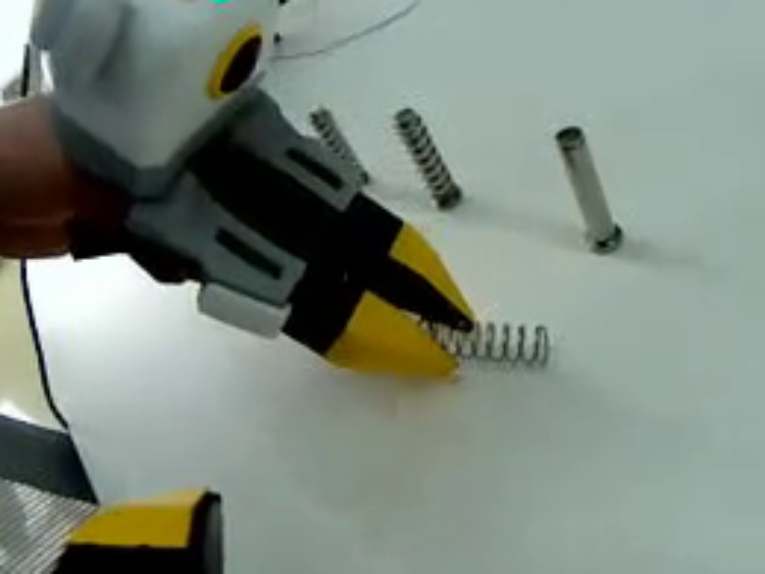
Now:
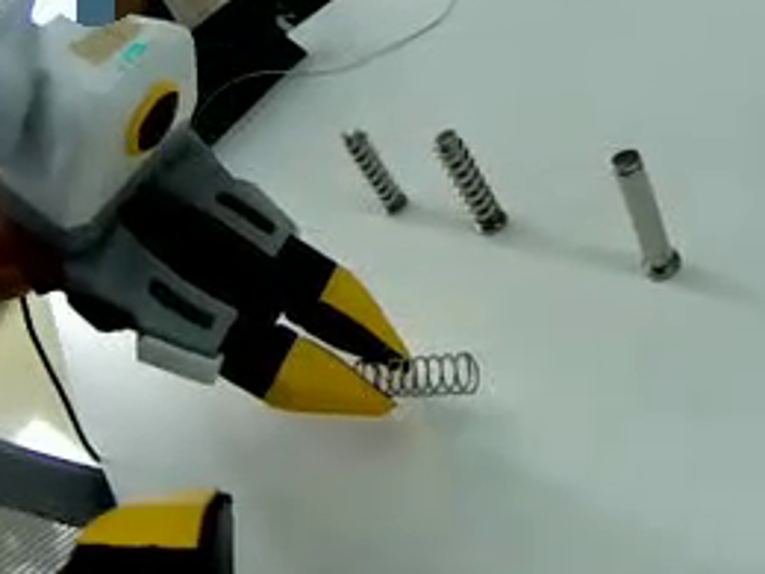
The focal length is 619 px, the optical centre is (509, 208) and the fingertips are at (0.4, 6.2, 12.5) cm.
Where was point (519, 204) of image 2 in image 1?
[474, 181]
